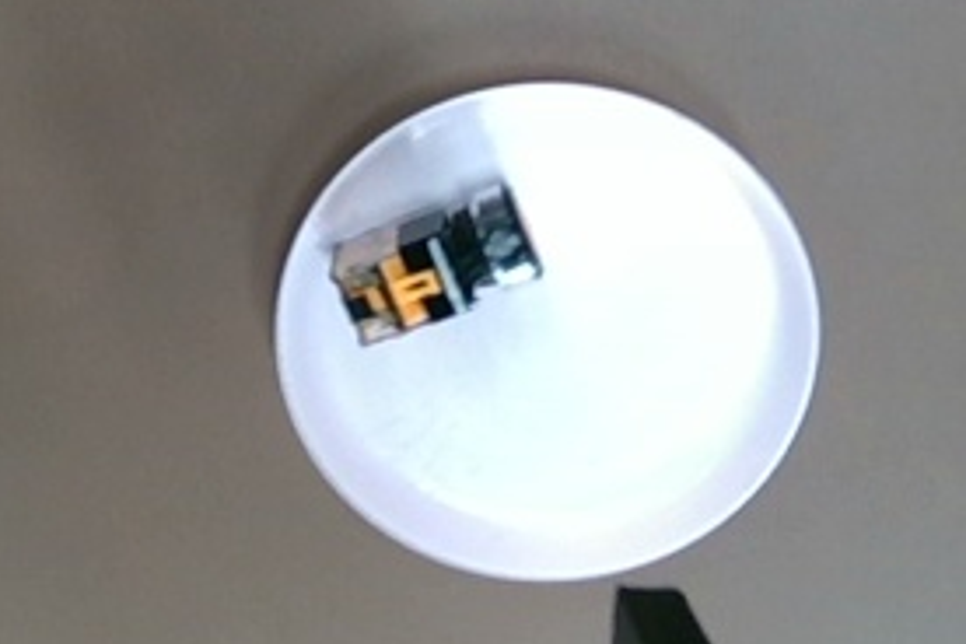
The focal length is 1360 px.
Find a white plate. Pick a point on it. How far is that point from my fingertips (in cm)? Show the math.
Where the fingertips would meet: pixel (227, 617), depth ≈ 16.4 cm
White plate: pixel (568, 432), depth ≈ 49.2 cm
Ahead = object depth - fingertip depth = 49.2 - 16.4 = 32.8 cm
Right of the fingertips ≈ 10.2 cm
Down from the fingertips ≈ 5.2 cm
Distance = sqrt(ahead^2 + right^2 + down^2) = sqrt(32.8^2 + 10.2^2 + 5.2^2) = 34.7 cm
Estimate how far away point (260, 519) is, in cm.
52.0
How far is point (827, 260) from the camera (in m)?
0.47
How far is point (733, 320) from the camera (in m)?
0.47
